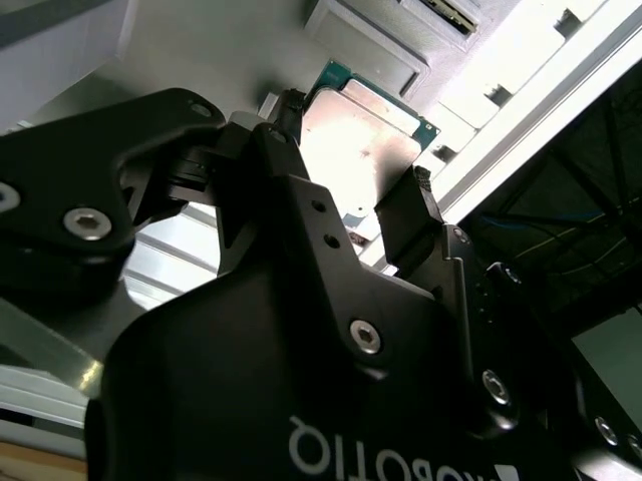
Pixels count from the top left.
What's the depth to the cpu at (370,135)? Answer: The camera is 0.152 metres from the cpu at (370,135).
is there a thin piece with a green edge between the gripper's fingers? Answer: yes, a shiny metal-topped piece with a green edge is between the fingers.
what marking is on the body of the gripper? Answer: it has light-coloured lettering that looks mirrored and reads robotiq.
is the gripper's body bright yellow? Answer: no, it's black.
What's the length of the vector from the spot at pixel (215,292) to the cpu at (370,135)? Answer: approx 0.100 metres
